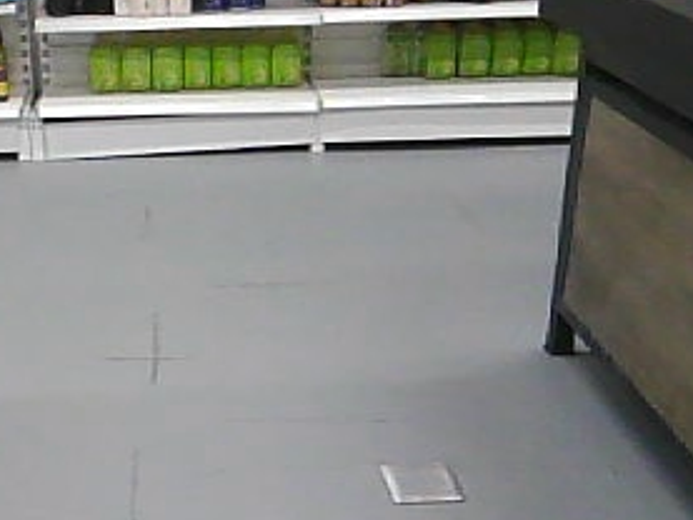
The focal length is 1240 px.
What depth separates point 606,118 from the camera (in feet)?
7.153

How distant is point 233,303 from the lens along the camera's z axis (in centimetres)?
272.1

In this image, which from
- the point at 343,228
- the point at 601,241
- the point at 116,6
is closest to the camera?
the point at 601,241

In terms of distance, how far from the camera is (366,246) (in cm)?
308.9

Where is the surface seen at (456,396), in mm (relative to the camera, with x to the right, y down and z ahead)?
(198, 251, 2307)

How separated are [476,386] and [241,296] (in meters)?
0.643

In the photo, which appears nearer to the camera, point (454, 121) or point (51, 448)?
point (51, 448)

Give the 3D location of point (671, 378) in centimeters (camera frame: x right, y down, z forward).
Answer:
(48.4, 18.3, 196.4)

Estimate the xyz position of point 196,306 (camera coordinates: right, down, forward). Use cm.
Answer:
(-32.8, 10.2, 270.1)

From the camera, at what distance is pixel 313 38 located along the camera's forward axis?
4093 mm

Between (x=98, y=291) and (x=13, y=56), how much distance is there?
5.002 feet

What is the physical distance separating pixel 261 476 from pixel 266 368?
0.418 meters

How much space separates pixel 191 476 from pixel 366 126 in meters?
2.094

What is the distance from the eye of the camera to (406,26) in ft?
13.381

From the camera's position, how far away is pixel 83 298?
2717mm

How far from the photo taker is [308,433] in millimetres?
2143

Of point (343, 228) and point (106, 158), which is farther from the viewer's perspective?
point (106, 158)

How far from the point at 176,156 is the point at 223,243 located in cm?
84.8

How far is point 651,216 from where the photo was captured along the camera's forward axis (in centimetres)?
201.6

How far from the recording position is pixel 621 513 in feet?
6.333

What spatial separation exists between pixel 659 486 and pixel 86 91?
8.345 ft

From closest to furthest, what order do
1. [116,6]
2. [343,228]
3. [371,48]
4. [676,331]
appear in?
[676,331] < [343,228] < [116,6] < [371,48]

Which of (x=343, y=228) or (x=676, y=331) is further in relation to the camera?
(x=343, y=228)
